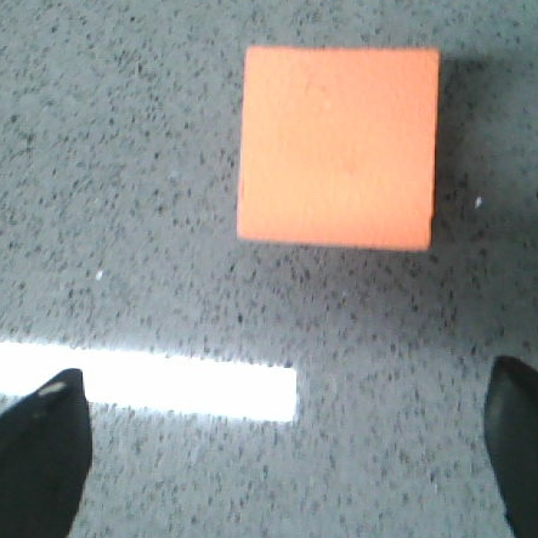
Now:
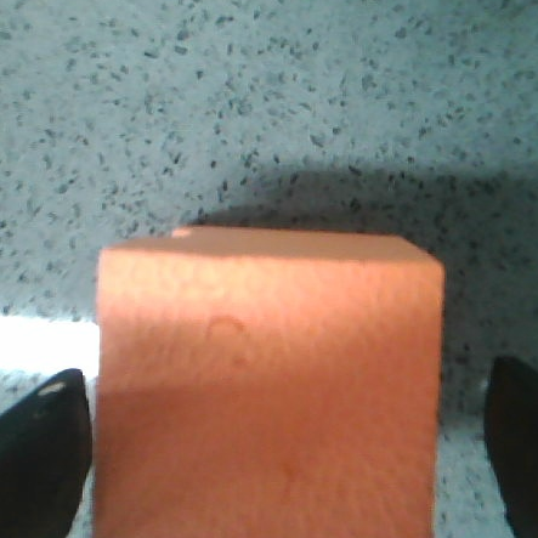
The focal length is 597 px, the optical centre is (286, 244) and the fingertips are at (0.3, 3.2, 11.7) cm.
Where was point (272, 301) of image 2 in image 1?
[342, 74]
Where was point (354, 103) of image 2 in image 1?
[389, 12]
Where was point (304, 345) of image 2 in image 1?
[359, 98]
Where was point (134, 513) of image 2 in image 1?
[261, 194]
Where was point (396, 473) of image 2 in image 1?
[411, 168]
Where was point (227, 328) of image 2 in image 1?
[316, 89]
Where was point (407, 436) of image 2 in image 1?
[417, 147]
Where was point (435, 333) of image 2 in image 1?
[433, 89]
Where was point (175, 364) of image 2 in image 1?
[286, 111]
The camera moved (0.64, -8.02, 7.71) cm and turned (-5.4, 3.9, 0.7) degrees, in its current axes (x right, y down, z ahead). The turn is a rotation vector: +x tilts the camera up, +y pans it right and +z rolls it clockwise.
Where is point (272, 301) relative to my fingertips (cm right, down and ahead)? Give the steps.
Same point in image 1: (342, 74)
Lens distortion: small
Without the rotation = (342, 74) rotated by (5.4, -3.9, -0.7) degrees = (300, 12)
Shift in y = 12 − 301 = -289 px
Pixels from centre = 12 − 244 = -232 px
Depth = (focal length × move down − pixels from centre × move ahead) / shift = (597 × (-8.02) − (-232) × 7.71) / (-289) = (-4787.94 − (-1788.72)) / (-289) = -2999.22 / (-289) = 10.4 cm
Right of the camera = (x − centre x) × depth / focal length = (272 − 286) × 10.4 / 597 = -0.2 cm
Down from the camera = (y − centre y) × depth / focal length = (301 − 244) × 10.4 / 597 = 1.0 cm
Offset = (right, down, depth) − fingertips = (-0.2, 1.0, 10.4) − (0.3, 3.2, 11.7) = (-0.5, -2.2, -1.3) cm
Between the fingers? no
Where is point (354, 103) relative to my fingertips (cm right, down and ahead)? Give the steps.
Same point in image 1: (389, 12)
Lens distortion: small
Without the rotation = (389, 12) rotated by (5.4, -3.9, -0.7) degrees = (348, -54)
Shift in y = -54 − 103 = -157 px
Pixels from centre = -54 − 244 = -298 px
Depth = (focal length × move down − pixels from centre × move ahead) / shift = (597 × (-8.02) − (-298) × 7.71) / (-157) = (-4787.94 − (-2297.58)) / (-157) = -2490.36 / (-157) = 15.9 cm
Right of the camera = (x − centre x) × depth / focal length = (354 − 286) × 15.9 / 597 = 1.8 cm
Down from the camera = (y − centre y) × depth / focal length = (103 − 244) × 15.9 / 597 = -3.8 cm
Offset = (right, down, depth) − fingertips = (1.8, -3.8, 15.9) − (0.3, 3.2, 11.7) = (1.5, -7.0, 4.2) cm
Between the fingers? no
